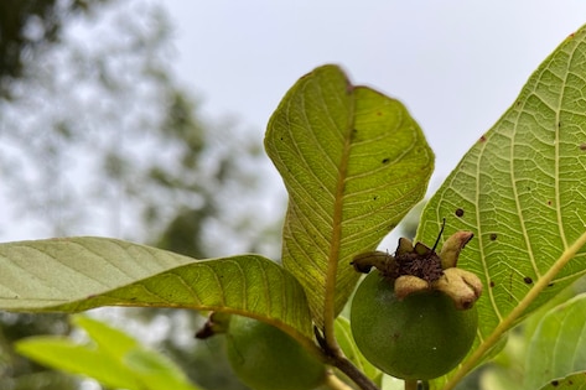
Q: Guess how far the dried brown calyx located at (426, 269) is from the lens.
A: 22.7 cm.
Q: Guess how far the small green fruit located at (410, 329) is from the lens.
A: 22.3 cm.
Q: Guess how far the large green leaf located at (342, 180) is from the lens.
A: 22.1 cm.
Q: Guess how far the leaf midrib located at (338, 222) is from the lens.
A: 23.1 cm.
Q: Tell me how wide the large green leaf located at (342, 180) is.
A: 3.2 cm.
